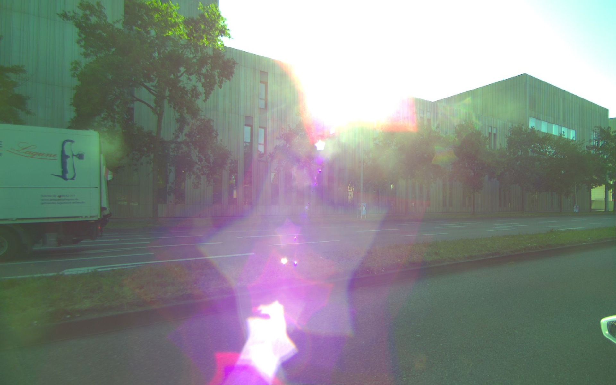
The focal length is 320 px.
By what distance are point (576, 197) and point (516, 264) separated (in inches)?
2911

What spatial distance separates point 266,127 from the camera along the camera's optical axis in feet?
93.2

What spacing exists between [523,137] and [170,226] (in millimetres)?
38496

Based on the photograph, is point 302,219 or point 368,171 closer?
point 302,219

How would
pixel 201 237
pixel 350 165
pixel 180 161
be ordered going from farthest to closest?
pixel 350 165
pixel 180 161
pixel 201 237

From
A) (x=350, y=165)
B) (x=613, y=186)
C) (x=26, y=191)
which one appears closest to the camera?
(x=26, y=191)

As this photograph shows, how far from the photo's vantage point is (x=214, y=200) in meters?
26.0

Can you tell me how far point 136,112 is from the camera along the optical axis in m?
23.0

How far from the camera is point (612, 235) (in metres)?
11.4

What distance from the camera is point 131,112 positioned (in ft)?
75.2

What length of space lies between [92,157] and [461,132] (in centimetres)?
3295

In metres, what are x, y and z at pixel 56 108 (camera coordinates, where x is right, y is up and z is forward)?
(-16.59, 5.42, 20.67)

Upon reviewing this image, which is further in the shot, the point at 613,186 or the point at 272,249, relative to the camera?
the point at 613,186

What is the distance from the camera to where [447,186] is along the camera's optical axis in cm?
4244

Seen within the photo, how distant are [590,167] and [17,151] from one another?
6357 centimetres

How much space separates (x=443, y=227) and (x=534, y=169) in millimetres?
29953

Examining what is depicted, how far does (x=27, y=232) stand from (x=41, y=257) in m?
0.88

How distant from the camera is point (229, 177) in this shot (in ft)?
87.3

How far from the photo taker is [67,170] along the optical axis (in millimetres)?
7420

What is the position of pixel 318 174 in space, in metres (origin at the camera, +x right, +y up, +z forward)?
(0.80, 1.97, 31.53)

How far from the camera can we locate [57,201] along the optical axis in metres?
7.33

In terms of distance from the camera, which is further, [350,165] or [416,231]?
[350,165]

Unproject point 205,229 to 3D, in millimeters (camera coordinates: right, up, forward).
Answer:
(-5036, -1615, 15179)
